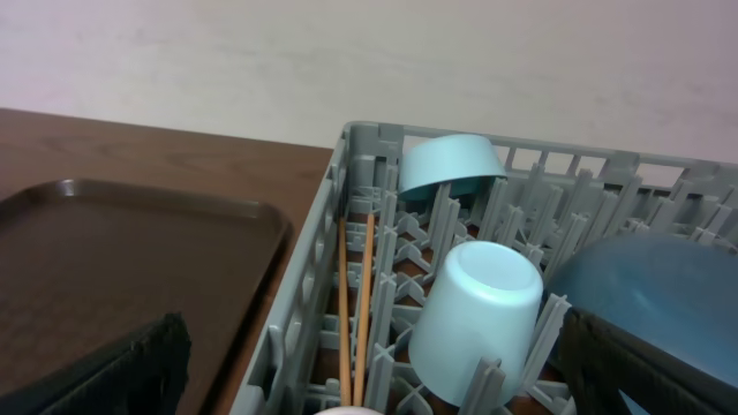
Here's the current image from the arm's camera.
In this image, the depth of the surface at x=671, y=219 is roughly 44.2cm.
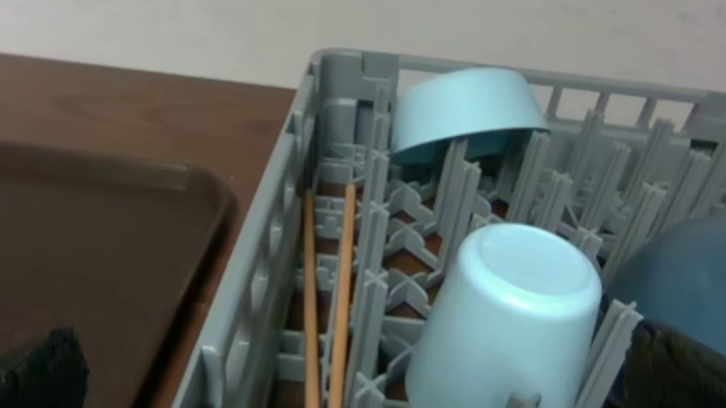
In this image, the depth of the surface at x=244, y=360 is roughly 21.2cm.
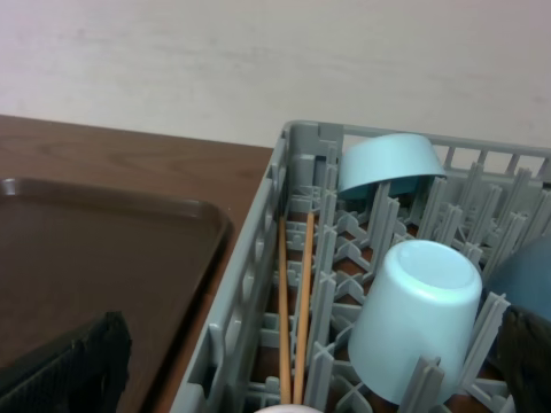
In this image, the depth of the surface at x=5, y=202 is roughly 44.3cm.
